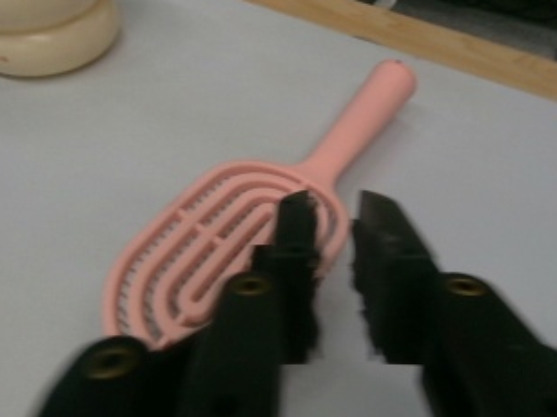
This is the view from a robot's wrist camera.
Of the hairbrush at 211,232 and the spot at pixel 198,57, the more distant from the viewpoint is the spot at pixel 198,57.
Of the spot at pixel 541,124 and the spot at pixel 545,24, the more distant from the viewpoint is the spot at pixel 545,24.
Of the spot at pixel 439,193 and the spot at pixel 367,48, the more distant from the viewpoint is the spot at pixel 367,48.
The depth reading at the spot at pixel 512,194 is 23.2 cm.
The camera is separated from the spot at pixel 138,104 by 25.8 cm.
